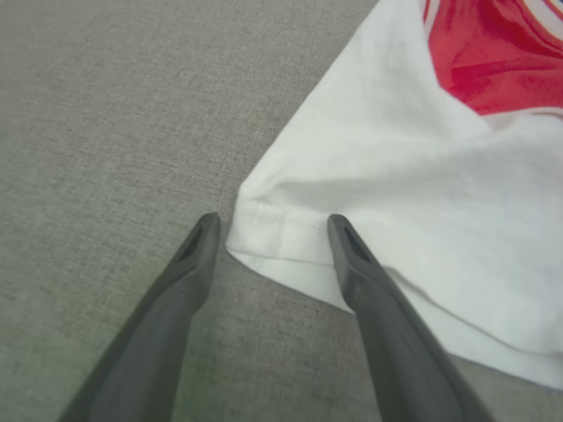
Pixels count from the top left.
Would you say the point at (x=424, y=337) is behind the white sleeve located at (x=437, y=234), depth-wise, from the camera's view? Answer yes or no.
No.

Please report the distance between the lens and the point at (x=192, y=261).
Approx. 7.9 centimeters.

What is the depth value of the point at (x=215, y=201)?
Approx. 11.4 centimeters.

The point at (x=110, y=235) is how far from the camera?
Approx. 10.8 centimeters.

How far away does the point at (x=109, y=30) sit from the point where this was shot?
Approx. 17.1 centimeters.

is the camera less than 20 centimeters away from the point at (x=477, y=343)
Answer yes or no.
Yes.

